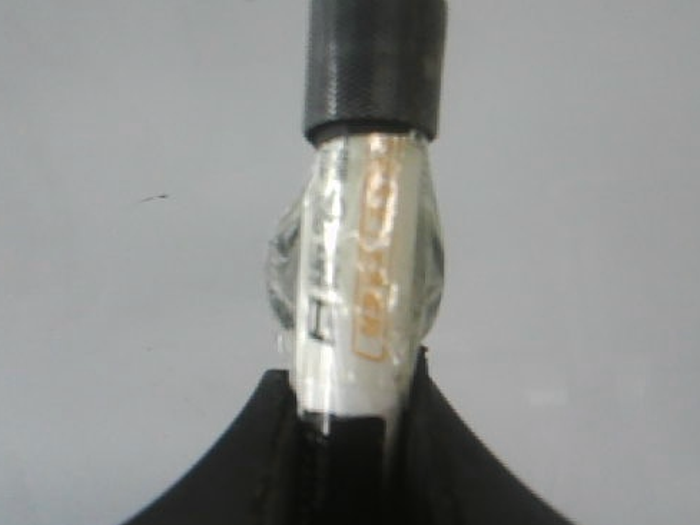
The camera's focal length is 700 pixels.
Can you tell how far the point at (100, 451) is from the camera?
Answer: About 11.4 in.
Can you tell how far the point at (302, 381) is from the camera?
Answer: About 4.0 in.
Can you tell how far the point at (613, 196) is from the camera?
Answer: About 10.1 in.
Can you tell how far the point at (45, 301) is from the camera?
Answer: About 10.4 in.
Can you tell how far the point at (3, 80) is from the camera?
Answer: About 9.2 in.
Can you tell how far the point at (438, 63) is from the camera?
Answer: About 4.2 in.
